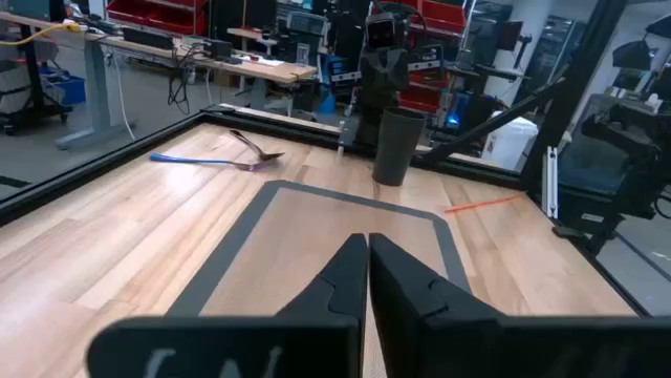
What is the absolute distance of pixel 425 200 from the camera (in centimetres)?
60.8

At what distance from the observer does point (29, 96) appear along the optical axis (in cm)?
262.9

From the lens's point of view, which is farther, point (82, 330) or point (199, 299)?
point (199, 299)

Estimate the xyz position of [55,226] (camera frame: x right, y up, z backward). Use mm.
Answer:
(-305, -36, -361)

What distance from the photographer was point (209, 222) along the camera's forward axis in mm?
420

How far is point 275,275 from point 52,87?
3.569m

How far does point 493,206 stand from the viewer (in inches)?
25.43

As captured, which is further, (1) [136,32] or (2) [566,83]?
(1) [136,32]

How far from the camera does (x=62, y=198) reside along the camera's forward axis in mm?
405

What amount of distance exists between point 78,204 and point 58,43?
3234 mm

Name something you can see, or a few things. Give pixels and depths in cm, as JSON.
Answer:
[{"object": "spoon", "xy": [254, 145], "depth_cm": 67.1}]

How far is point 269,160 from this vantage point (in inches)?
24.87

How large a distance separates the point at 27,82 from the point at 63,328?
10.845 ft

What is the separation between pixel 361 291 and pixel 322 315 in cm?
1.2

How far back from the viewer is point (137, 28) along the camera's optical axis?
2.090 metres

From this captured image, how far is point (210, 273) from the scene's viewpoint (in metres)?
0.343

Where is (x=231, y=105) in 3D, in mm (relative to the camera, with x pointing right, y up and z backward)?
(-273, 221, -861)

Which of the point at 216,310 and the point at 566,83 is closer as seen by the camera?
the point at 216,310
